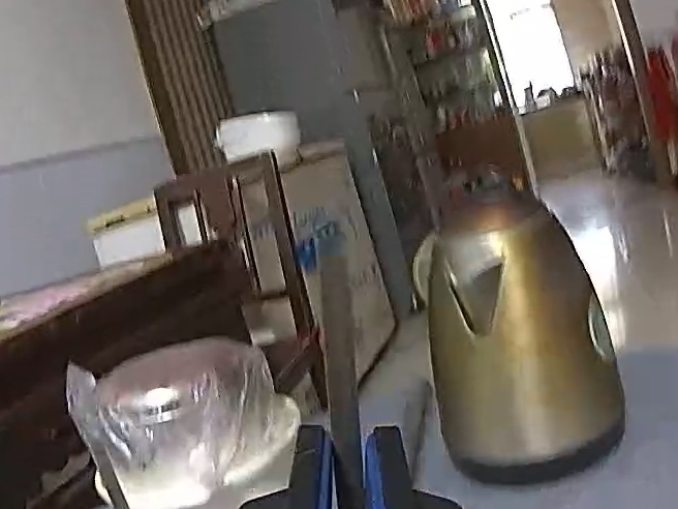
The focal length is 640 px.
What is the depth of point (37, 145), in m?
1.886
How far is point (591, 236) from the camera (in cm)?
340.0
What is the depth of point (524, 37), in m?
4.366
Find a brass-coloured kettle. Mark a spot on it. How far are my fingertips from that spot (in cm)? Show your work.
Where the fingertips would meet: pixel (342, 448), depth ≈ 12.9 cm
Brass-coloured kettle: pixel (531, 401), depth ≈ 43.9 cm
Ahead = object depth - fingertip depth = 43.9 - 12.9 = 31.0 cm
Right of the fingertips ≈ 13.9 cm
Down from the fingertips ≈ 5.6 cm
Distance = √(ahead² + right² + down²) = √(31.0² + 13.9² + 5.6²) = 34.4 cm
